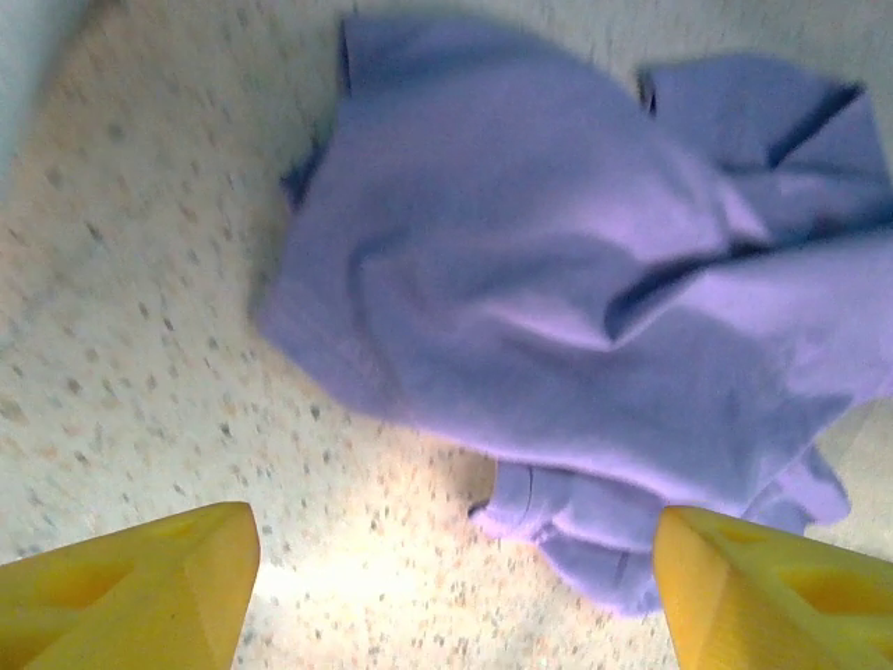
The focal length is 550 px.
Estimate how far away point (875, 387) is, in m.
0.330
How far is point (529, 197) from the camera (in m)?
0.196
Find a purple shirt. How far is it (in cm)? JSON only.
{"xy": [586, 307], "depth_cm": 21.6}
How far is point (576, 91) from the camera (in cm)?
19.6
